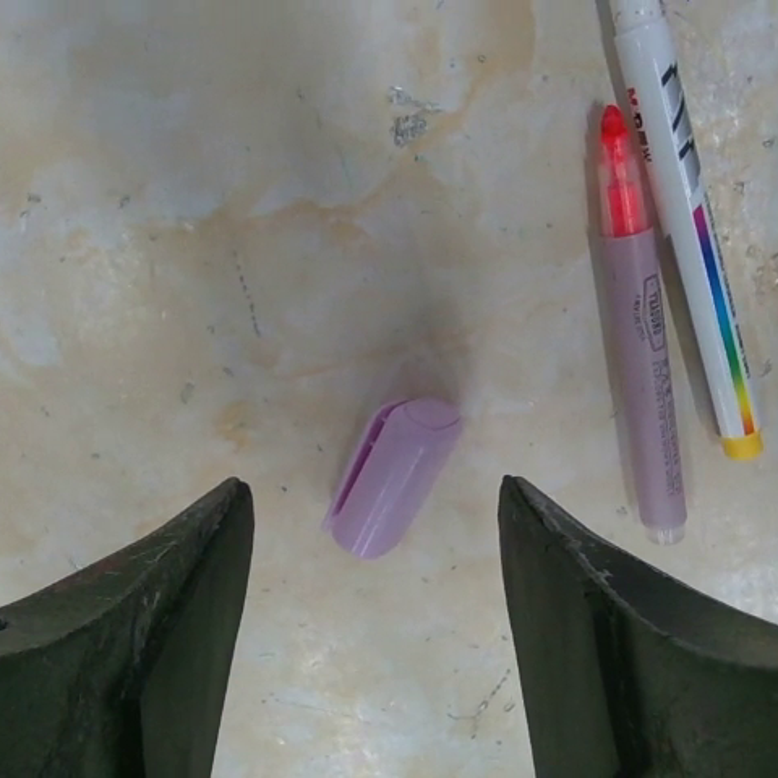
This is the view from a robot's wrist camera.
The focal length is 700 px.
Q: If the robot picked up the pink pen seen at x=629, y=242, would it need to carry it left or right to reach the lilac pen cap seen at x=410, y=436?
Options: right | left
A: left
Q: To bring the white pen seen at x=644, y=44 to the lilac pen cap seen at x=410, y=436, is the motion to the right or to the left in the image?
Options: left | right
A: left
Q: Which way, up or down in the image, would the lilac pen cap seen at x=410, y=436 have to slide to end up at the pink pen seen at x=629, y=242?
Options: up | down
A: up
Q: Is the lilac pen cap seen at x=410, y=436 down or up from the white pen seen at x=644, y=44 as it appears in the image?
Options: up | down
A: down
